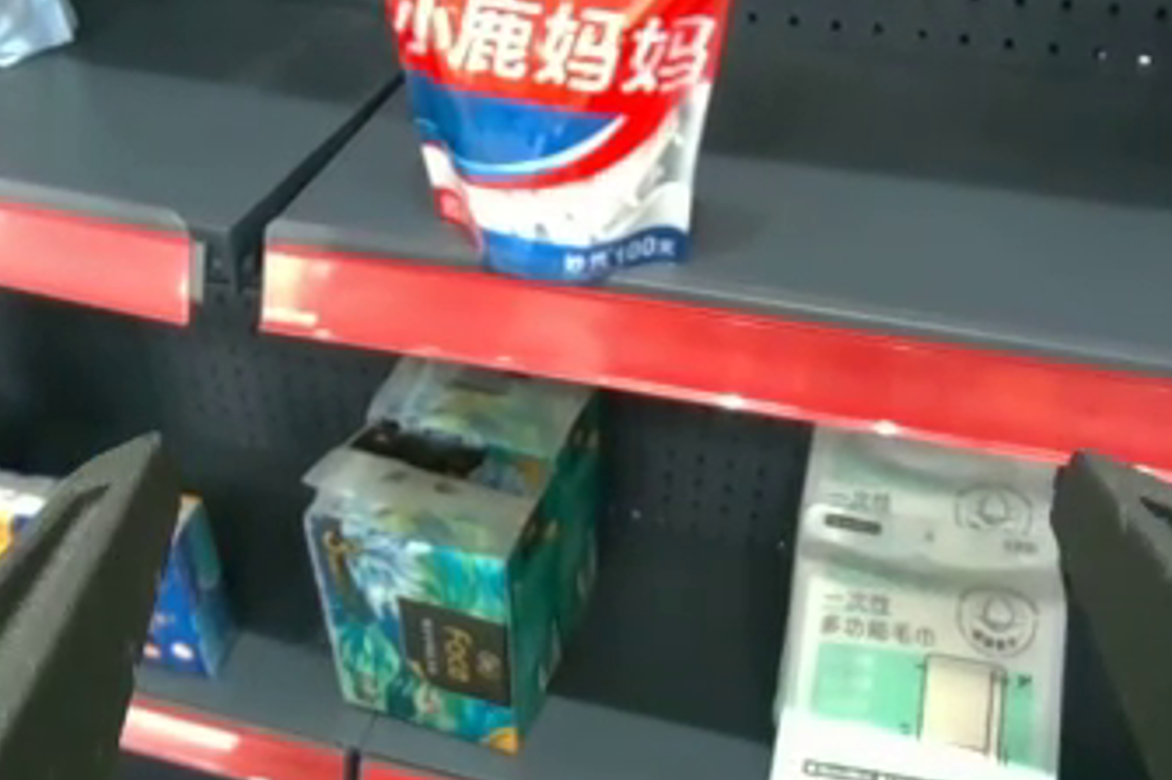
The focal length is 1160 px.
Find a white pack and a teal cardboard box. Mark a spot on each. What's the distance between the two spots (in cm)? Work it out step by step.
White pack: pixel (925, 659), depth ≈ 71.7 cm
Teal cardboard box: pixel (456, 498), depth ≈ 66.0 cm
Offset across the image ≈ 30.3 cm
Depth offset = 71.7 − 66.0 = 5.7 cm
Total distance = √(offset across the image² + depth offset²) = √(30.3² + 5.7²) = 30.8 cm
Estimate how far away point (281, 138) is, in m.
0.569
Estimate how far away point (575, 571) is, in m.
0.786
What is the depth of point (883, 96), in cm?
61.8
